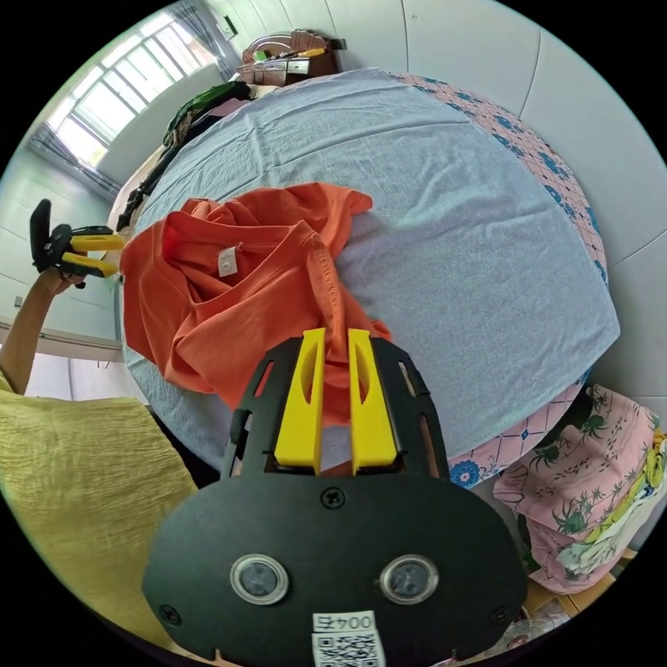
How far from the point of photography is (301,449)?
0.06 meters

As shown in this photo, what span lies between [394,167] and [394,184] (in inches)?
1.80

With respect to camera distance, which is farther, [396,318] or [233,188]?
[233,188]

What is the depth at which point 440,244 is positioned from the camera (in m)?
0.24

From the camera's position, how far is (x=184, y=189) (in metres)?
0.39

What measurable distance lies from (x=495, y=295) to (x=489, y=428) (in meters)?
0.17

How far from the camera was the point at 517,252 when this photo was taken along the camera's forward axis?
0.704 feet

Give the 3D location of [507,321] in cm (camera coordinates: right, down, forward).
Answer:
(21.9, -1.7, 20.7)

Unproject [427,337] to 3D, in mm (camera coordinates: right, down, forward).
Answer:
(109, 4, 226)

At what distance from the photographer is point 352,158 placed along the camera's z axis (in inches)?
11.54

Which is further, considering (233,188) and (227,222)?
(233,188)

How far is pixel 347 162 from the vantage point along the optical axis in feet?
0.96

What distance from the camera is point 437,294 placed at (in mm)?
231

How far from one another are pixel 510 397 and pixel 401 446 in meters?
0.24

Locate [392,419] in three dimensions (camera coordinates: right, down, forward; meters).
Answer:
(0.021, 0.031, 0.070)

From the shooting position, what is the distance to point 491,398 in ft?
0.65

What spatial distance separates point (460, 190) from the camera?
0.24m

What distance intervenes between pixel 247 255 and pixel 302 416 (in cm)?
23.7

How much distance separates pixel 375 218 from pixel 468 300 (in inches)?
6.53

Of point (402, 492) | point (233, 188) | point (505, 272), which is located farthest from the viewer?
point (233, 188)

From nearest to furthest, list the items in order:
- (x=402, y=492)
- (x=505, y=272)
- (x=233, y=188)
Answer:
(x=402, y=492), (x=505, y=272), (x=233, y=188)

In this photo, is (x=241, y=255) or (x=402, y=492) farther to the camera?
(x=241, y=255)

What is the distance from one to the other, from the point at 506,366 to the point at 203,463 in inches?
18.43
